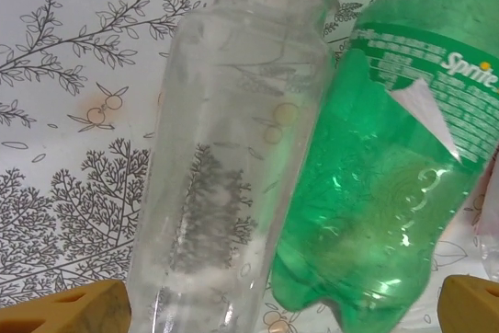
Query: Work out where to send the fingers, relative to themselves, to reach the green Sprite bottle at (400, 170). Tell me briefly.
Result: Move the gripper 34 mm to the right, 23 mm up and 26 mm forward.
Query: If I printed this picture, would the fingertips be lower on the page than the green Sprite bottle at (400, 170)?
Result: Yes.
